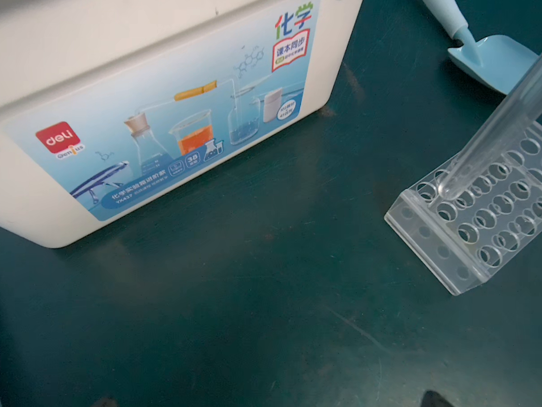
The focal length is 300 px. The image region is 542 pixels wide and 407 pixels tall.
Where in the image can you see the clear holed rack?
[493,218]

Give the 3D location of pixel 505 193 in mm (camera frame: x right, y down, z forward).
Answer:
(165, -5, 216)

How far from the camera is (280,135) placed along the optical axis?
0.897 ft

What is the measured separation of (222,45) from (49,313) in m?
0.20

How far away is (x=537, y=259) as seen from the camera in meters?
0.23

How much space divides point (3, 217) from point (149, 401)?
131 mm

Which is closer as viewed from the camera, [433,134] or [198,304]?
[198,304]

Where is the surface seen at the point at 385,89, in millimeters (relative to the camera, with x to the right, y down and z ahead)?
(110, -100, 303)

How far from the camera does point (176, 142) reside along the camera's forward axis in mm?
194

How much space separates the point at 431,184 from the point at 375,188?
43 millimetres

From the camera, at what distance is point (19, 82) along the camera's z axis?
0.12 m

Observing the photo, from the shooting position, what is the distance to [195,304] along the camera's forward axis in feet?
0.67

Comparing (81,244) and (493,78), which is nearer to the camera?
(81,244)

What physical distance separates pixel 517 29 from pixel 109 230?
454 millimetres

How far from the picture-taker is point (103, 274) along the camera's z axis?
212mm

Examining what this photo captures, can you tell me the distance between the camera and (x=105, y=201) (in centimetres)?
19.9

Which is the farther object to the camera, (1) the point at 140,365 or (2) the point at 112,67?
(1) the point at 140,365

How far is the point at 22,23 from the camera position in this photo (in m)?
0.10
